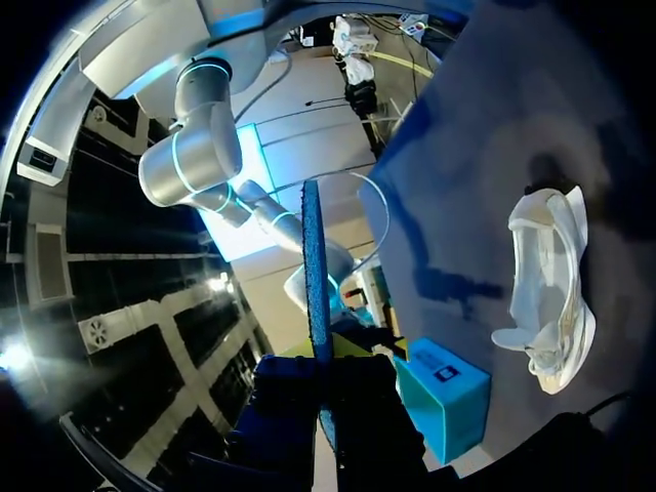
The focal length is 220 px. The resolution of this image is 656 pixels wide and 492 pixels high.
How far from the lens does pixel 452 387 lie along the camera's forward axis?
0.37 m

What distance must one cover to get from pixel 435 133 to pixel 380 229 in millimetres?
543

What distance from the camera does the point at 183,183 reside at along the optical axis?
0.28 meters

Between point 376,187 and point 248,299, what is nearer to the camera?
point 376,187

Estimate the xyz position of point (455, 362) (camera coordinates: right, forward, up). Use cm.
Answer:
(35.5, 46.0, -30.6)

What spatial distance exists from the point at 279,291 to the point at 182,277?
3.55 m

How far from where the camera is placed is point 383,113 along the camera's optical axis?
5.859 ft

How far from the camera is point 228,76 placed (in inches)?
12.63

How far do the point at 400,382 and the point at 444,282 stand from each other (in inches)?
17.73

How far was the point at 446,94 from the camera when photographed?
0.27 metres

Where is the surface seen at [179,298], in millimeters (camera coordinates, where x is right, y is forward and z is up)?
(-3327, 4033, -1085)

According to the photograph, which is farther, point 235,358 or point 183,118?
point 235,358

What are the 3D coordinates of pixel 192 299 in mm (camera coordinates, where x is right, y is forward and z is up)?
(-3245, 4436, -1180)

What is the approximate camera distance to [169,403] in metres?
2.42

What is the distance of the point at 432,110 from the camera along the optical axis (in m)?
0.33

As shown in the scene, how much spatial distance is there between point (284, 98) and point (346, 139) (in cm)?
88.4

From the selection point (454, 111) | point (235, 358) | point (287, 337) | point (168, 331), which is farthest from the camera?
point (235, 358)

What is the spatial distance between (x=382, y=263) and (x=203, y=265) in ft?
18.22

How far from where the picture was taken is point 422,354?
1.912 ft

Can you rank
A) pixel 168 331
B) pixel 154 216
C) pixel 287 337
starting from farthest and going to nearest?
pixel 154 216
pixel 168 331
pixel 287 337

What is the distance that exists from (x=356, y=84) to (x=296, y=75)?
2.605 ft

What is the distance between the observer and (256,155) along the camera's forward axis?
4.625 feet

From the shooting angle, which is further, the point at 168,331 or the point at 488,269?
the point at 168,331
